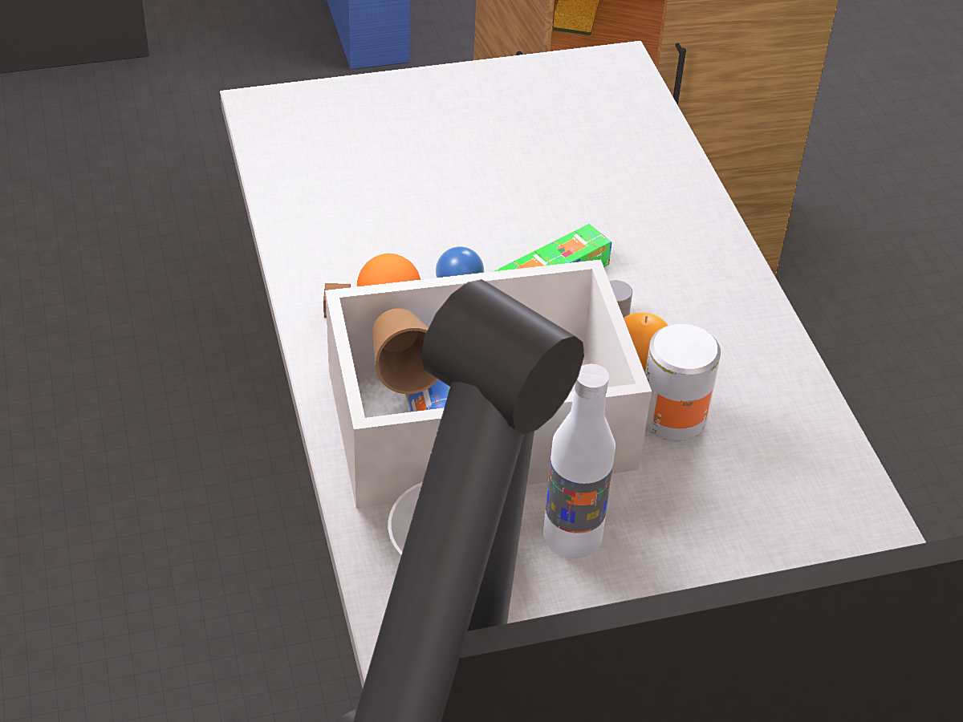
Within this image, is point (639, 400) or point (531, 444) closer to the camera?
point (531, 444)

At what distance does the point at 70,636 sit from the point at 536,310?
121.4cm

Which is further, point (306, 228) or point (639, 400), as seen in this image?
point (306, 228)

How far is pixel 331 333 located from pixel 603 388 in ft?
1.14

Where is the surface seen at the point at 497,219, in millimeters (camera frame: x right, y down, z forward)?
(19, -173, 1971)

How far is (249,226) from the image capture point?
3.32 meters

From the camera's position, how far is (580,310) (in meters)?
1.78

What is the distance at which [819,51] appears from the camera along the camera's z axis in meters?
2.87

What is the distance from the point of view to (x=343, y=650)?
259.9 cm

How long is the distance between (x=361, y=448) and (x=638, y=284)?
0.47 meters

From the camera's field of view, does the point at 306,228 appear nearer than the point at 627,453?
No

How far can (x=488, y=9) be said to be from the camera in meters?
2.94

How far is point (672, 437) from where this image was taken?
1716 mm

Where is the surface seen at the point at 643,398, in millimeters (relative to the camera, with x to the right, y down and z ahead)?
(162, 37, 1613)

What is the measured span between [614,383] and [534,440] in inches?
5.03

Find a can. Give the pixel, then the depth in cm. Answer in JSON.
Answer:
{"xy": [680, 380], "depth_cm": 165.4}

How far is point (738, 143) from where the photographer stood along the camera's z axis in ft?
9.81

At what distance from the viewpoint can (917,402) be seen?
3.04m
